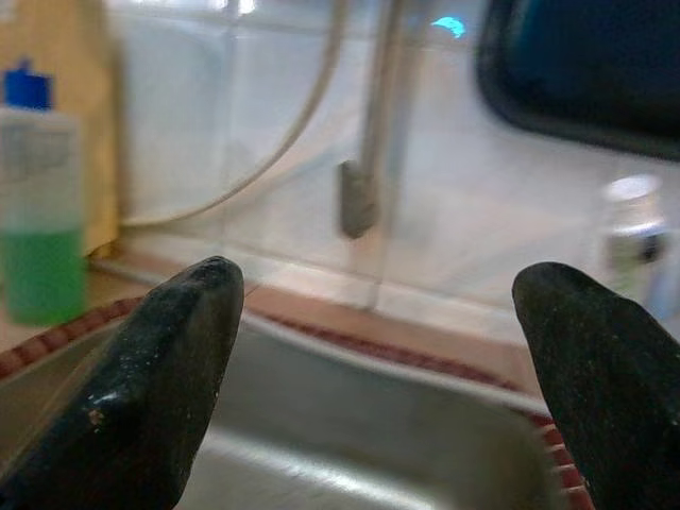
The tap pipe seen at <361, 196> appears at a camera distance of 38 cm.
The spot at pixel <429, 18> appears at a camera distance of 39 cm.
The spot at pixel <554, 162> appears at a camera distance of 39 cm.
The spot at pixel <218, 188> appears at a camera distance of 48 cm.
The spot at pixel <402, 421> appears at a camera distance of 39 cm.
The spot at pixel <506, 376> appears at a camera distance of 39 cm.
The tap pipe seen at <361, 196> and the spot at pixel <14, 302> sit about 30 cm from each other.
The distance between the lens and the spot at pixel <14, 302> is 35 cm.
